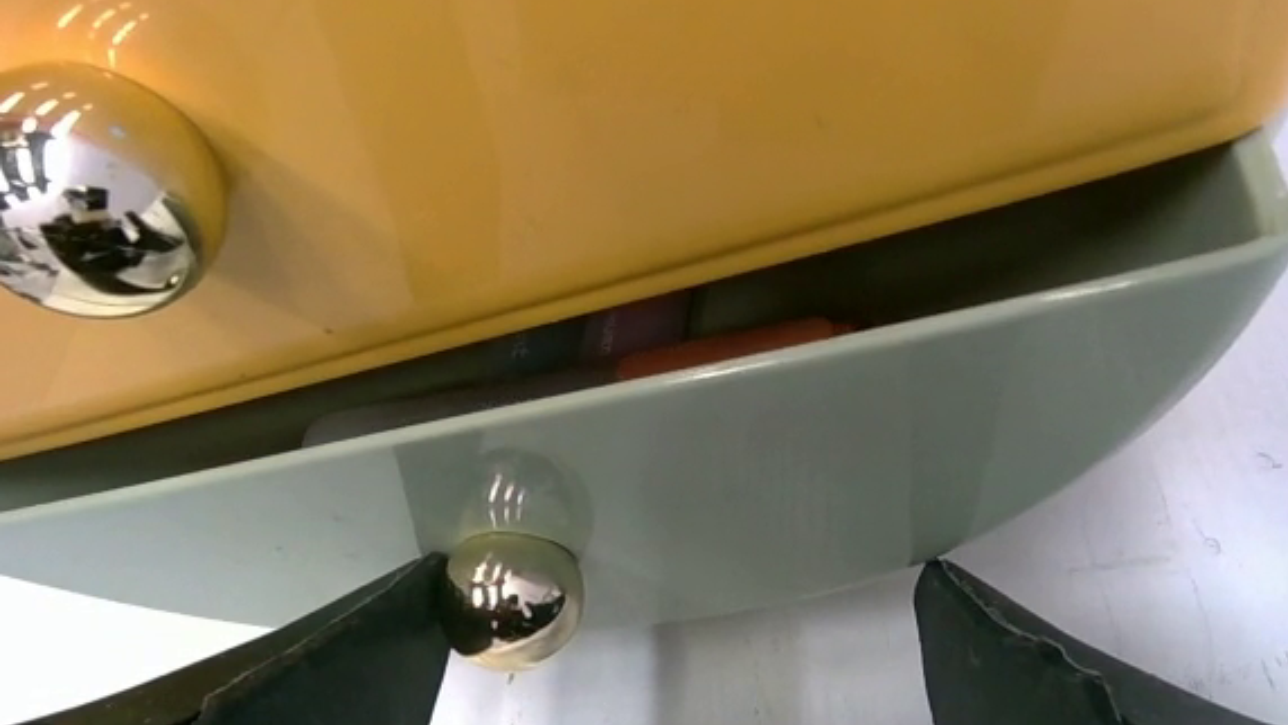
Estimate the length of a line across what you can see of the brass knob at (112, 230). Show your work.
Actual size ≈ 2.2 cm
Endpoints: (112, 75), (112, 316)
Size in pixels = 316 - 75 = 241 px
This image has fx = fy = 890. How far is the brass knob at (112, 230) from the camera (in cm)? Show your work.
Depth = focal length × actual size / size in pixels = 890 × 2.2 / 241 = 8.1 cm
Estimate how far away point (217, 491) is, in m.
0.117
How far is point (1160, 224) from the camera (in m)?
0.103
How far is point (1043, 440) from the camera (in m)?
0.109
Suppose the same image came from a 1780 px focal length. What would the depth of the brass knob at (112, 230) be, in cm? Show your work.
Depth = focal length × actual size / size in pixels = 1780 × 2.2 / 241 = 16.2 cm
